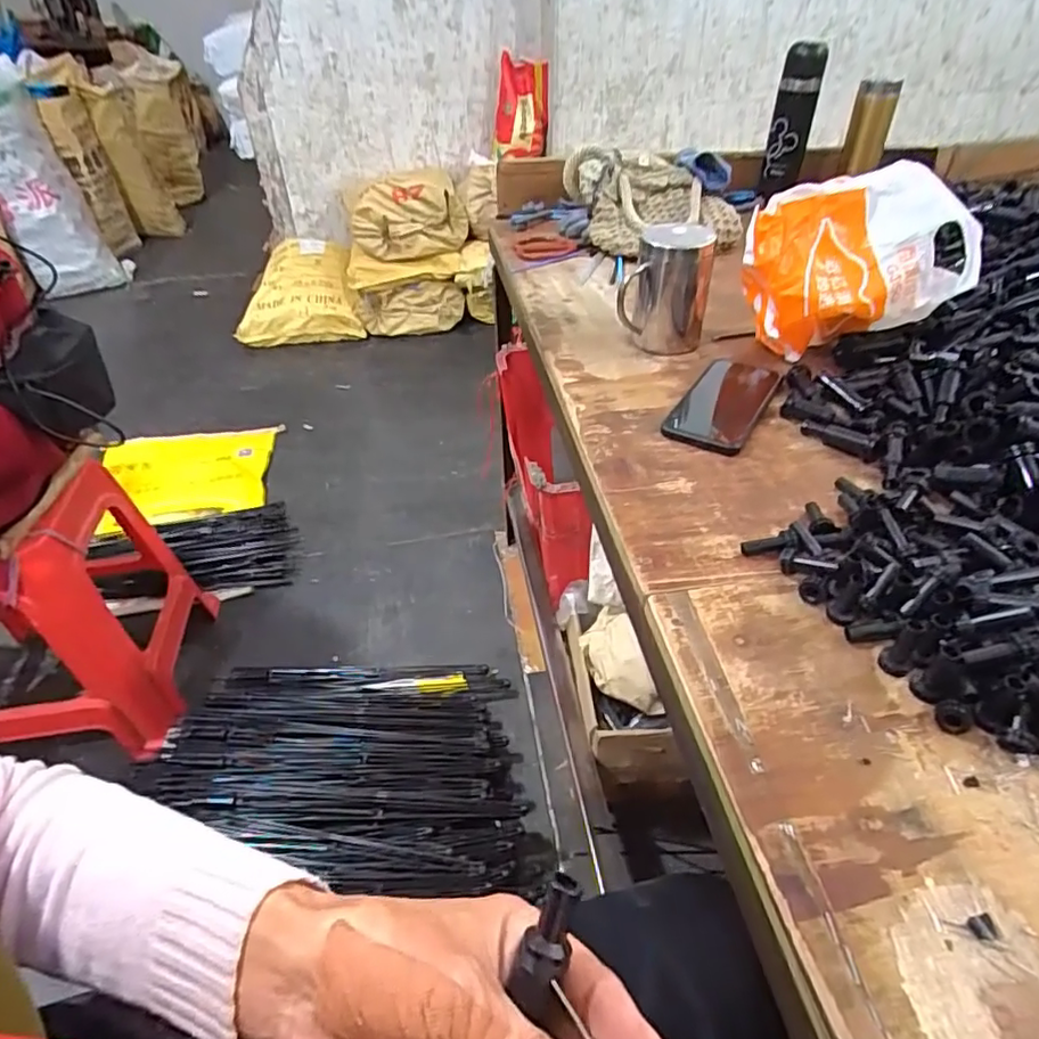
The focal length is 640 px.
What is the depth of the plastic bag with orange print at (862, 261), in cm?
63.5
